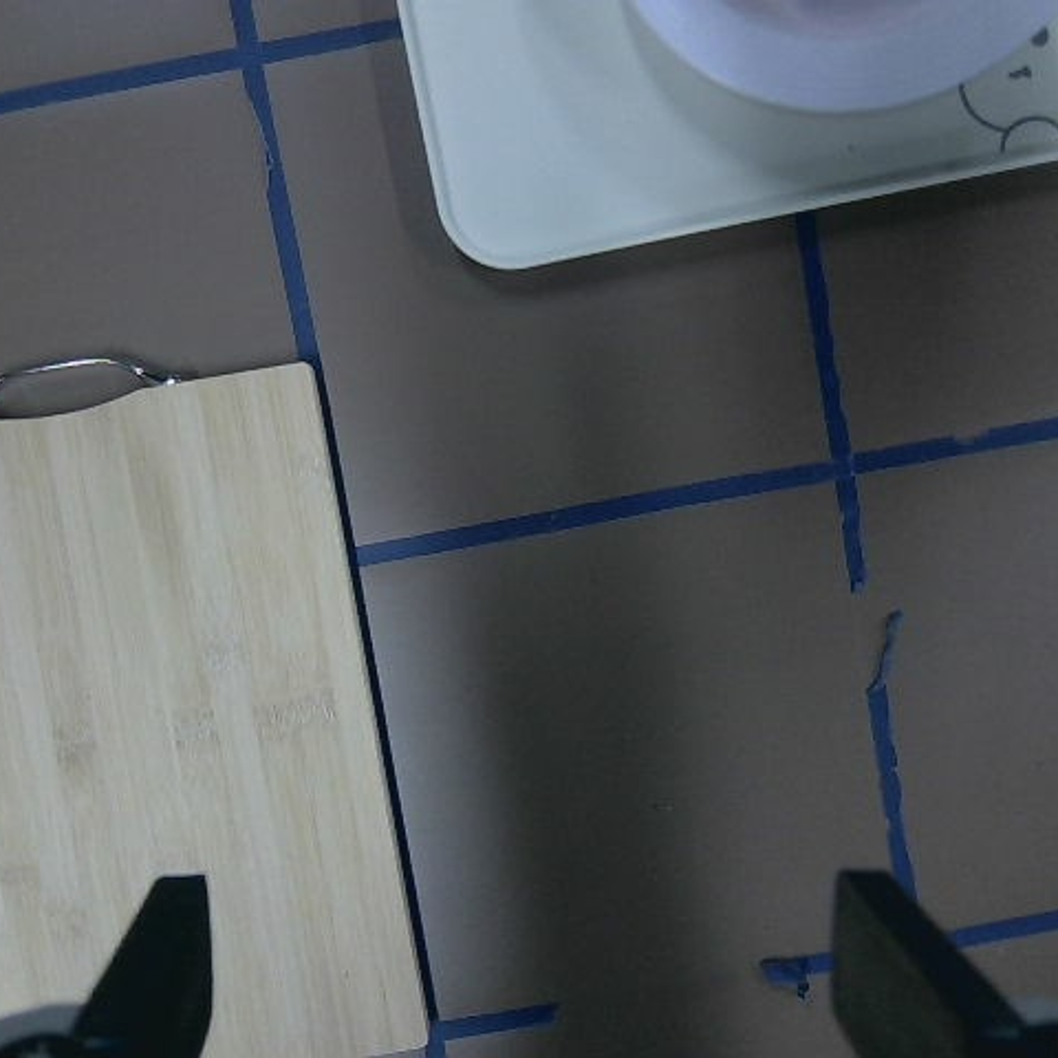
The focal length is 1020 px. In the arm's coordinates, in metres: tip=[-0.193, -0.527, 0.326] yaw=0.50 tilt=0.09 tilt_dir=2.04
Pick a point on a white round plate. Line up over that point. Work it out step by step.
White round plate: pixel (832, 56)
Going straight down, the gripper lands at: (463, 639)
Error right in the picture ≈ 0.175 m
Error up in the picture ≈ 0.268 m
Picture right, in the arm's axes = (cos(yaw), sin(yaw)) = (cos(0.50), sin(0.50)) = (0.878, 0.479)
Picture up, in the arm's axes = (-sin(yaw), cos(yaw)) = (-0.479, 0.878)
Move = error right × picture right + error up × picture up = 0.175 × (0.878, 0.479) + 0.268 × (-0.479, 0.878) = (0.025, 0.319) m
New position = tip + move = (-0.193, -0.527) + (0.025, 0.319) = (-0.168, -0.208) m
Distance to move = √(0.025² + 0.319²) = 0.320 m
Lined up already (within 0.02 m)? 0.320 ≥ 0.02, so no
